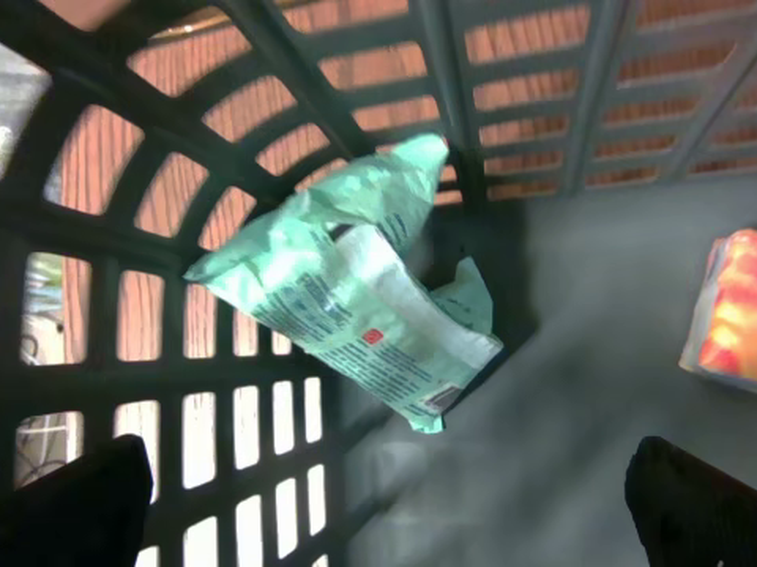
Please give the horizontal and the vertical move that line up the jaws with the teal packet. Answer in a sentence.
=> Correction is 0.021m left and 0.013m up.
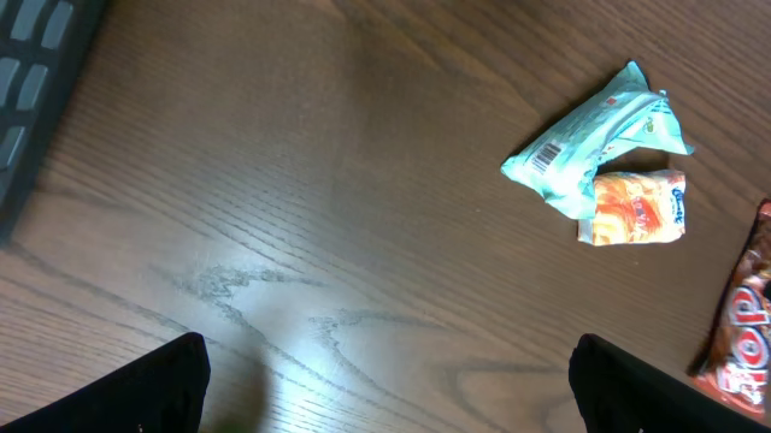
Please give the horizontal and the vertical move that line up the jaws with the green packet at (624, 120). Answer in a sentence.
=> Correction is 0.159m right and 0.016m up.
